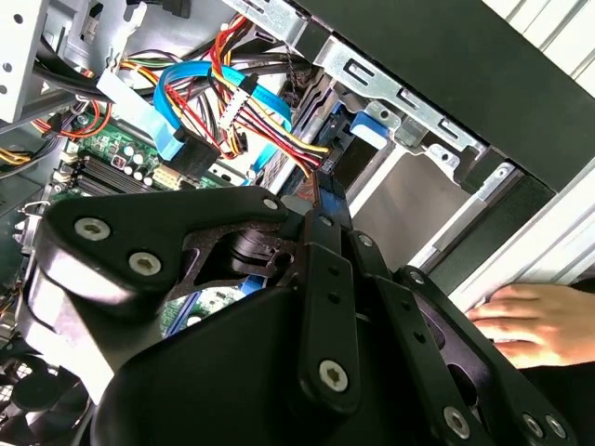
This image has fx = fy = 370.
In camera coordinates, the spot at (537,249) has a depth of 0.384 m.
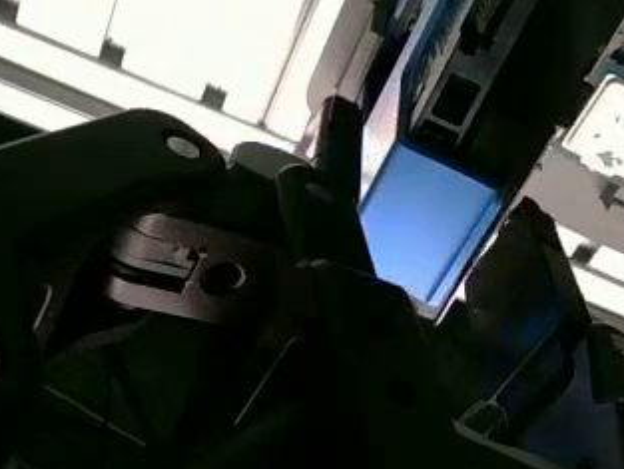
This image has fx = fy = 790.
In camera coordinates, the spot at (70,246) has a depth of 0.088 m.
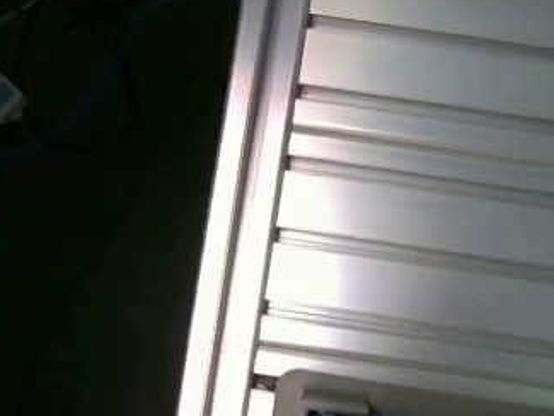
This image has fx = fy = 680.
In camera coordinates, the spot at (495,329) has a depth of 0.348 m.
